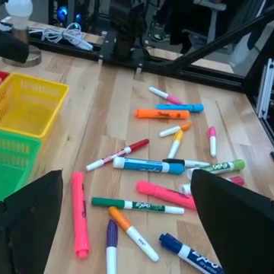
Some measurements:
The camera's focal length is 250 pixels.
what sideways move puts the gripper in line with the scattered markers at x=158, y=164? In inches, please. right 2.9 inches
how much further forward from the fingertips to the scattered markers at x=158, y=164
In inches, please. 10.8 inches
